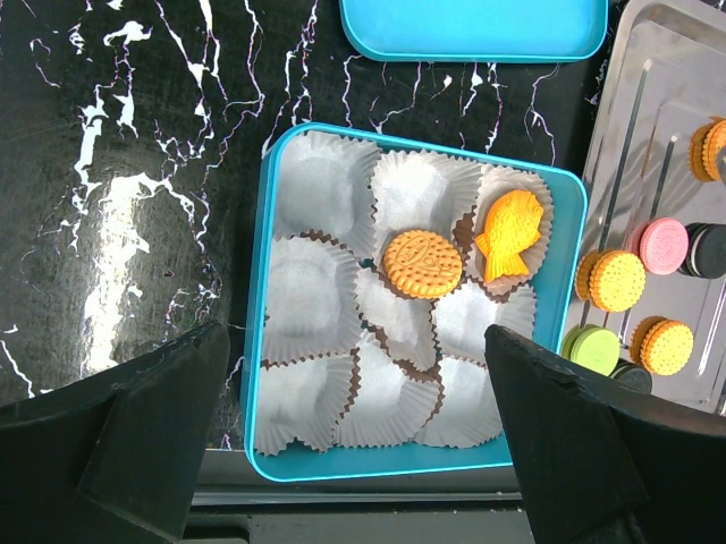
Seen from the camera, the spot at pixel 14,166 lies at a depth of 22 cm.
The spot at pixel 571,90 lies at a distance from the spot at pixel 631,393 of about 28 cm.
From the lens, the spot at pixel 515,117 is about 30 cm away.
A string stretched from the spot at pixel 14,166 to the spot at pixel 515,117 would measure 29 cm.
The spot at pixel 631,393 appears at a camera distance of 9 cm.
A straight line from the spot at pixel 152,20 to the spot at pixel 171,445 would be 22 cm long.
Of the spot at pixel 171,445 and the spot at pixel 571,90, the one farther from the camera is the spot at pixel 571,90.
The estimated depth of the spot at pixel 175,230 from the camera is 25 cm.
